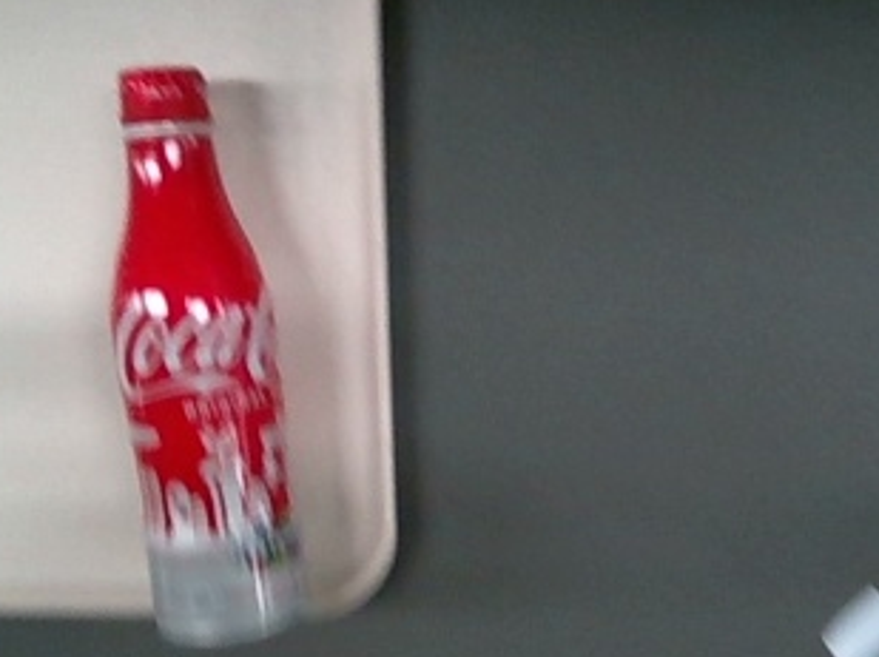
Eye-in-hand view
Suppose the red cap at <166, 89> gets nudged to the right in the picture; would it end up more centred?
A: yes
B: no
A

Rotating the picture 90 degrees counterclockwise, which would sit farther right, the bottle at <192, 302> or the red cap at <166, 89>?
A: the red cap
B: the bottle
B

